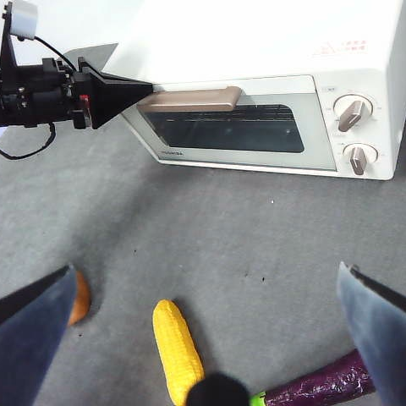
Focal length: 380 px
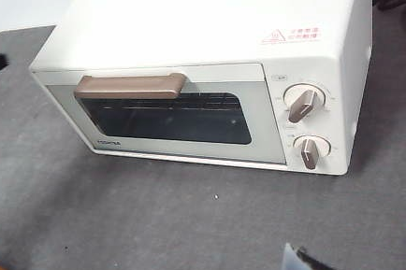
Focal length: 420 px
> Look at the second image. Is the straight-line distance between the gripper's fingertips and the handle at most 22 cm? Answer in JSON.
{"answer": false}
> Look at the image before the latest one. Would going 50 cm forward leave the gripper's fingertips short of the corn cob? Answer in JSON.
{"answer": false}
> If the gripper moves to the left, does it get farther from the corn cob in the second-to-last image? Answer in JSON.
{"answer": false}
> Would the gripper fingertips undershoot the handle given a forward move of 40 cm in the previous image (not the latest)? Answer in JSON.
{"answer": false}
